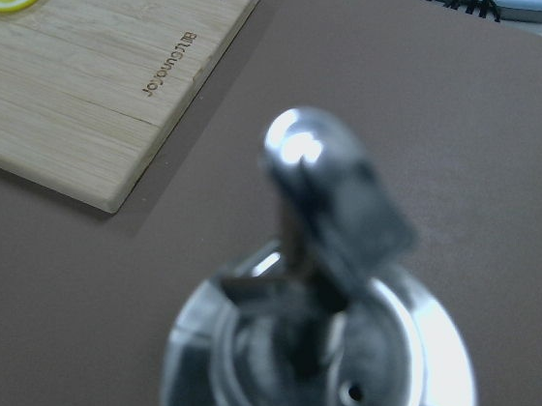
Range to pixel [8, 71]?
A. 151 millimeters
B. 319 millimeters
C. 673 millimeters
B
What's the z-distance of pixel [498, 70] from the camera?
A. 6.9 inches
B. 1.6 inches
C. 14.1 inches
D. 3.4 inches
C
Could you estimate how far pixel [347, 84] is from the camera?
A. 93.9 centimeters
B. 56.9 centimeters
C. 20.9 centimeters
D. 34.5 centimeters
D
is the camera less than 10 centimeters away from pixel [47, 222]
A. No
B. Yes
A
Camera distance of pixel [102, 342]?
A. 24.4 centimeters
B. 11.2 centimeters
A
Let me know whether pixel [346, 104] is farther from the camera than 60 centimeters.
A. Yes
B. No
B
